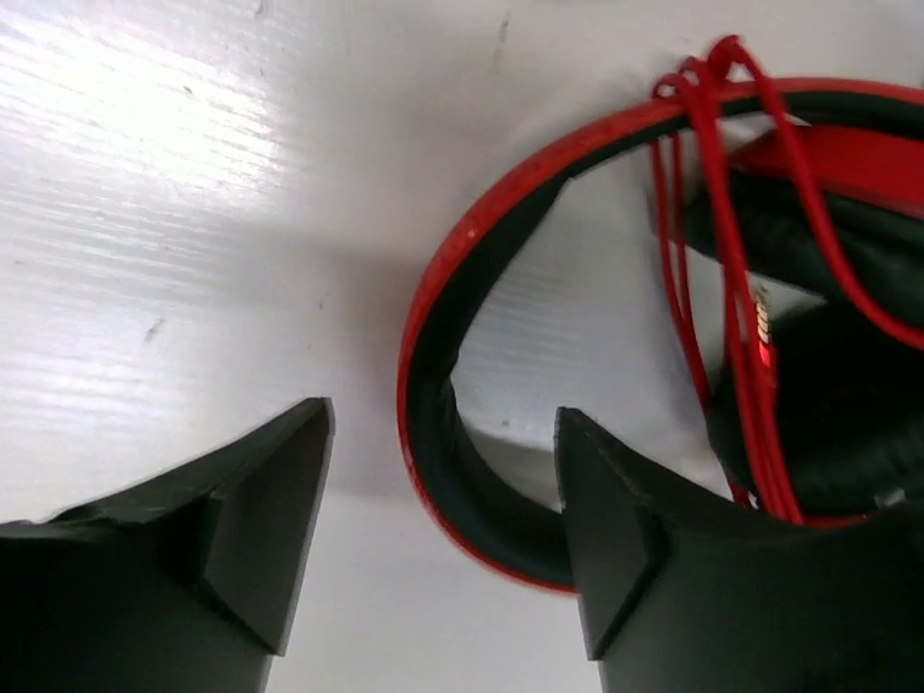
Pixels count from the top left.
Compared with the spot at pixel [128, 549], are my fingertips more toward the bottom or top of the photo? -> Top.
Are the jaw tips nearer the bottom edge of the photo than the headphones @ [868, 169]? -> Yes.
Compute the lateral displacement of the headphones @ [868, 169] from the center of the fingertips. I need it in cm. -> Right 9.6 centimeters.
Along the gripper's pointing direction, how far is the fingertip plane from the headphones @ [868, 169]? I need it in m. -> Approximately 0.029 meters.
